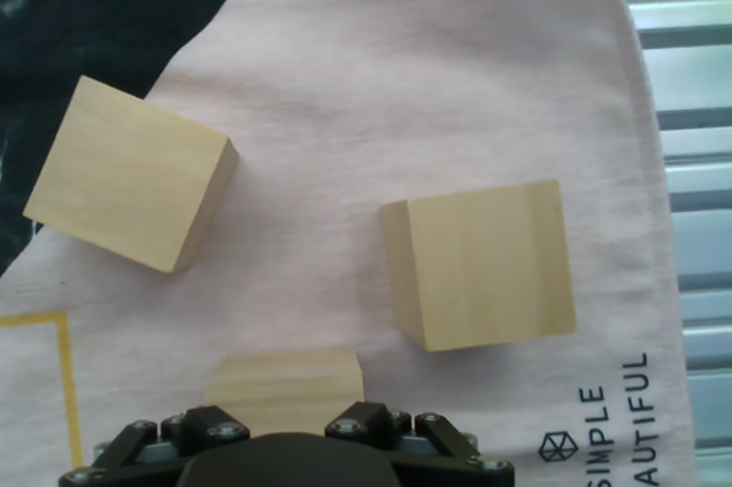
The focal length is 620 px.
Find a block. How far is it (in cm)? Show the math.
Location: (137, 170)
Edge pixels: (105, 247), (162, 109)
Span in the image = √((162 − 105)² + (247 − 109)²) = 149 px
True span ≈ 5.7 cm
Distance = focal length × true span ÷ span in the image = 620 × 5.7 ÷ 149 = 23.7 cm
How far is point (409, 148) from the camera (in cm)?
29.5
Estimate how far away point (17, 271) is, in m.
0.293
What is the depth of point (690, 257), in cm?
30.2
